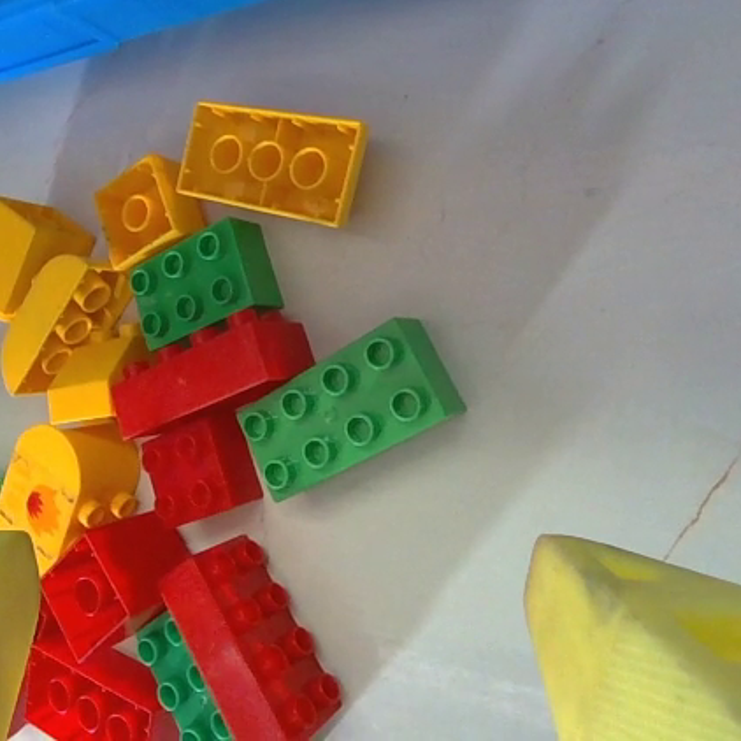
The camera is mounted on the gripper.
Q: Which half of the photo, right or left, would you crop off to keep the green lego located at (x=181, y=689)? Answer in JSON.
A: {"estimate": "right"}
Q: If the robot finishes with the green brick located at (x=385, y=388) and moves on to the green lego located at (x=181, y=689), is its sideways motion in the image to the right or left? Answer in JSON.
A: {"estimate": "left"}
